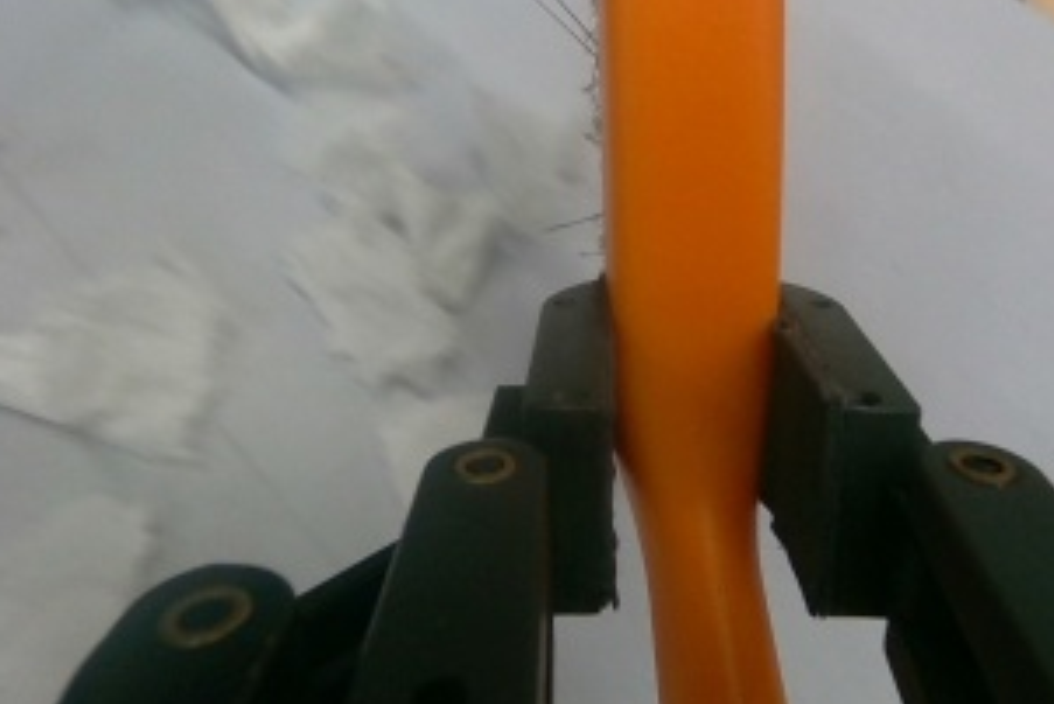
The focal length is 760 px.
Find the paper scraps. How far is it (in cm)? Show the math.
Location: (141, 359)
Endpoints: (69, 427), (108, 274)
Apparent size = √((108 - 69)² + (427 - 274)²) = 158 px
Actual size ≈ 4.3 cm
Depth = focal length × actual size / apparent size = 760 × 4.3 / 158 = 20.7 cm
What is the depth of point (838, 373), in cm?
8.2
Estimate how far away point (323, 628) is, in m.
0.064
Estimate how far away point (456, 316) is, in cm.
21.4
